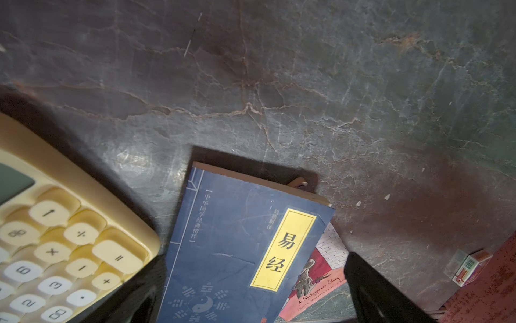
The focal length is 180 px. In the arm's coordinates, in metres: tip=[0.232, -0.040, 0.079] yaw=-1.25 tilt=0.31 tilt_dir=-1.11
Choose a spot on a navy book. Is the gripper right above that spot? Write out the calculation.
Navy book: pixel (251, 224)
Going straight down, the gripper lands at: (232, 199)
Offset right in the picture: about 0.016 m
Offset up in the picture: about -0.027 m
Picture right, in the arm's axes = (cos(yaw), sin(yaw)) = (cos(-1.25), sin(-1.25)) = (0.315, -0.949)
Picture up, in the arm's axes = (-sin(yaw), cos(yaw)) = (0.949, 0.315)
Move = offset right * picture right + offset up * picture up = 0.016 * (0.315, -0.949) + (-0.027) * (0.949, 0.315) = (-0.021, -0.024) m
Goal = tip + move = (0.232, -0.040) + (-0.021, -0.024) = (0.211, -0.064) m
Length of the move = sqrt((-0.021)^2 + (-0.024)^2) = 0.032 m
Lined up (within 0.02 m)? 0.032 >= 0.02, so no
